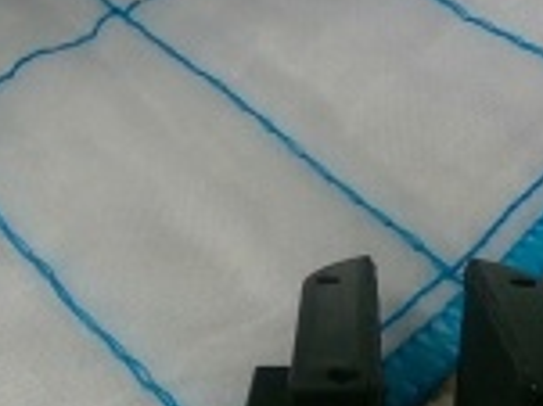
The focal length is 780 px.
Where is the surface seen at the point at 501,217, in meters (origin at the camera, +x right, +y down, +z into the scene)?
(0.038, 0.002, 0.126)

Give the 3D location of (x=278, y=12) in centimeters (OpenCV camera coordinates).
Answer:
(0.2, -3.8, 16.3)

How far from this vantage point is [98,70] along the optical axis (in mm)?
159

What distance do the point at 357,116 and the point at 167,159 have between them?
0.114ft

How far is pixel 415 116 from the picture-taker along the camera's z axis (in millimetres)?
141

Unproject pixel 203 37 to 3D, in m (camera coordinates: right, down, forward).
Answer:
(-0.013, -0.032, 0.160)

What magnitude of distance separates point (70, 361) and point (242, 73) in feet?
0.21

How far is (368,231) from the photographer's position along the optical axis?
12.7 cm

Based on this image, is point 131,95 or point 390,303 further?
point 131,95

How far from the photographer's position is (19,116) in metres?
0.15

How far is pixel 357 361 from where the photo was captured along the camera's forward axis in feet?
0.25

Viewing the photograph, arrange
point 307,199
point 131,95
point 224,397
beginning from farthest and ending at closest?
point 131,95, point 307,199, point 224,397

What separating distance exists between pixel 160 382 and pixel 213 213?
3.2cm

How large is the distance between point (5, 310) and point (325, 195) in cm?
5.5

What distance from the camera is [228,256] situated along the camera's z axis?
0.418 feet

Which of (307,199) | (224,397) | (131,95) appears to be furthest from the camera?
(131,95)

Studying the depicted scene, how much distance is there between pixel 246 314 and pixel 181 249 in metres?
0.02

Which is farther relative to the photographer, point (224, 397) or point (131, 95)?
point (131, 95)

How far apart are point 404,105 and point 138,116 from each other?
4.9 centimetres

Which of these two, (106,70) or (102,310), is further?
(106,70)

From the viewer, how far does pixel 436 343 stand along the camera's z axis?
0.11 m

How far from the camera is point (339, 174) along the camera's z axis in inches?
5.31

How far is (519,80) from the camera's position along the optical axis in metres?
0.14
